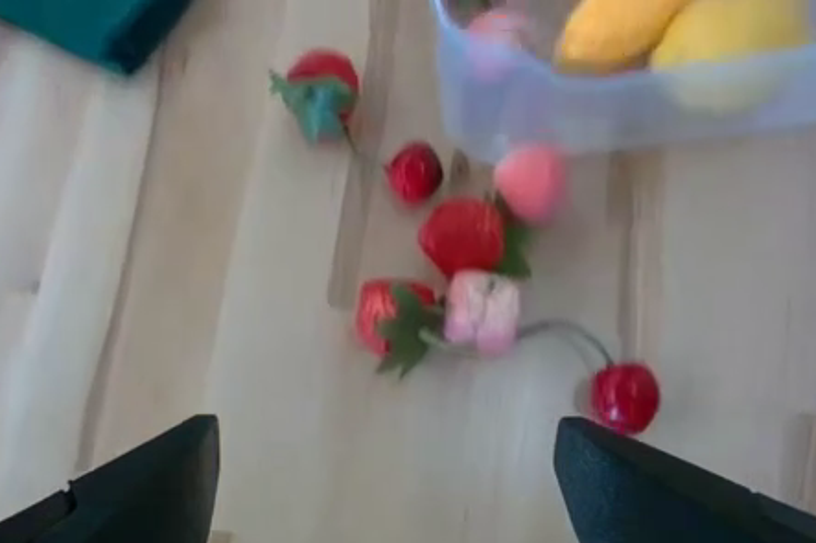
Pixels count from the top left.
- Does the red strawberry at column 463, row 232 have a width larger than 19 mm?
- yes
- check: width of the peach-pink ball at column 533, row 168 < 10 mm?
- no
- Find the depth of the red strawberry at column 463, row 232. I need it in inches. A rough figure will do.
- Its depth is about 9 in.
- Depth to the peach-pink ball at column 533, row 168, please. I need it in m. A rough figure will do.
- It's 0.23 m away.
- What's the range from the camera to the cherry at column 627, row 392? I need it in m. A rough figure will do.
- I'd say 0.21 m.
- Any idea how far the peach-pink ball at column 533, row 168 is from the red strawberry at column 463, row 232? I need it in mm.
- Just about 37 mm.
